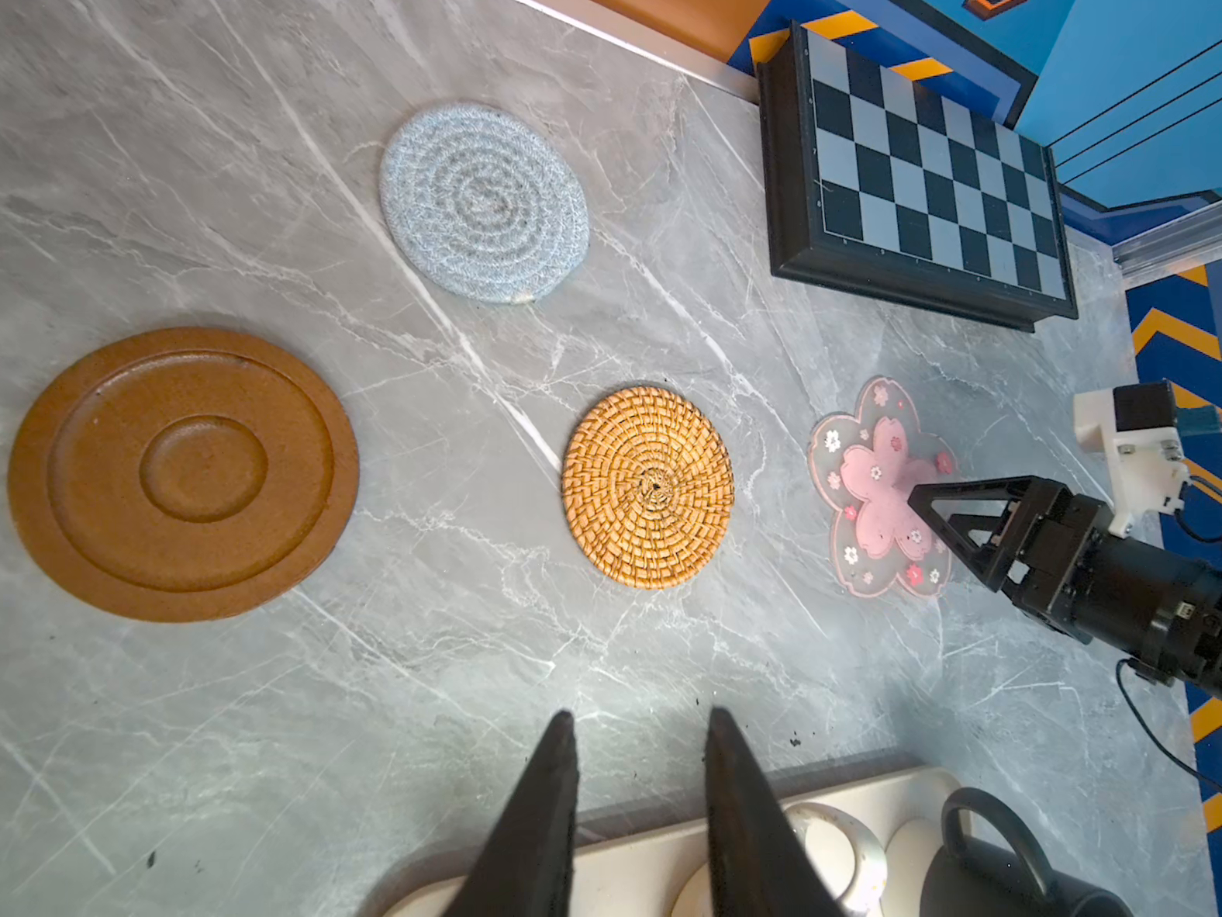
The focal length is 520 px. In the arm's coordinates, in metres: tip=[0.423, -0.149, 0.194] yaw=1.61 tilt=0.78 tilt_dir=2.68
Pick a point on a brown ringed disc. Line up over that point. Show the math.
Brown ringed disc: at (182, 473)
Spot straight below the gripper: (475, 626)
Error right in the image ≈ -0.117 m
Error up in the image ≈ 0.062 m
Image right, in the arm's axes = (cos(yaw), sin(yaw)) = (cos(1.61), sin(1.61)) = (-0.039, 0.999)
Image up, in the arm's axes = (-sin(yaw), cos(yaw)) = (-0.999, -0.039)
Move = error right · image right + error up · image up = -0.117 · (-0.039, 0.999) + 0.062 · (-0.999, -0.039) = (-0.057, -0.119) m
Target = tip + move = (0.423, -0.149) + (-0.057, -0.119) = (0.366, -0.268) m
Distance to move = √((-0.057)² + (-0.119)²) = 0.132 m
Lined up to begin with (within 0.02 m)? 0.132 ≥ 0.02, so no
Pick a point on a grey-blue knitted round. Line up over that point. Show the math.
Grey-blue knitted round: at (485, 200)
Spot straight below the gripper: (475, 626)
Error right in the image ≈ -0.008 m
Error up in the image ≈ 0.204 m
Image right, in the arm's axes = (cos(yaw), sin(yaw)) = (cos(1.61), sin(1.61)) = (-0.039, 0.999)
Image up, in the arm's axes = (-sin(yaw), cos(yaw)) = (-0.999, -0.039)
Move = error right · image right + error up · image up = -0.008 · (-0.039, 0.999) + 0.204 · (-0.999, -0.039) = (-0.203, -0.016) m
Target = tip + move = (0.423, -0.149) + (-0.203, -0.016) = (0.220, -0.165) m
Distance to move = √((-0.203)² + (-0.016)²) = 0.204 m
Lined up to begin with (within 0.02 m)? 0.204 ≥ 0.02, so no
